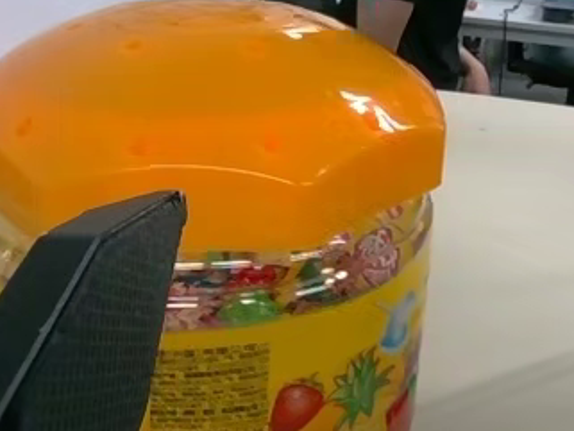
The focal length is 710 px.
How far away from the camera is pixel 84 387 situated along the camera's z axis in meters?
0.072

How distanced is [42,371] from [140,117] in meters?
0.102

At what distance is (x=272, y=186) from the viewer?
15.5cm

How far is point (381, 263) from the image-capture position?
17.7 cm

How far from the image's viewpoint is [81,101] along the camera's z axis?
0.542 ft

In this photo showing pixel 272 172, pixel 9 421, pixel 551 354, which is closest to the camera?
pixel 9 421

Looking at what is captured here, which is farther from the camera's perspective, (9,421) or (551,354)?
(551,354)

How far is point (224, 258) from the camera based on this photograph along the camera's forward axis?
163 millimetres

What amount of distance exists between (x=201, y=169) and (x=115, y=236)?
7.5cm

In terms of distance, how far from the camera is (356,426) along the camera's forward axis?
0.651ft

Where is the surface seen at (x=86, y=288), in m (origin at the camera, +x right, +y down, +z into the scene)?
(-0.019, 0.007, 0.072)

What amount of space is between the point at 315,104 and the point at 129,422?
98 millimetres

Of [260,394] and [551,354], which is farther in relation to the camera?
[551,354]

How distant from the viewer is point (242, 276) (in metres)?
0.165

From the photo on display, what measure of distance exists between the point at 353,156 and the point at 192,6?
72 mm

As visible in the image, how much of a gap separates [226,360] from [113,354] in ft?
0.324

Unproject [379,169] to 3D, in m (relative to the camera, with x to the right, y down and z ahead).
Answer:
(0.022, -0.011, 0.166)

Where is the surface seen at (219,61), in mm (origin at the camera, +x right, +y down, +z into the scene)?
(-16, -37, 169)

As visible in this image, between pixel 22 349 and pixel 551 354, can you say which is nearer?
pixel 22 349

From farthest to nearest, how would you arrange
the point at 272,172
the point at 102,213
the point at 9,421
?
the point at 272,172 → the point at 102,213 → the point at 9,421

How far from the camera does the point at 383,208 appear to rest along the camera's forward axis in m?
0.171

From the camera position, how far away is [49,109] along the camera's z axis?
167 mm

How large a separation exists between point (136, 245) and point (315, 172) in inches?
3.02
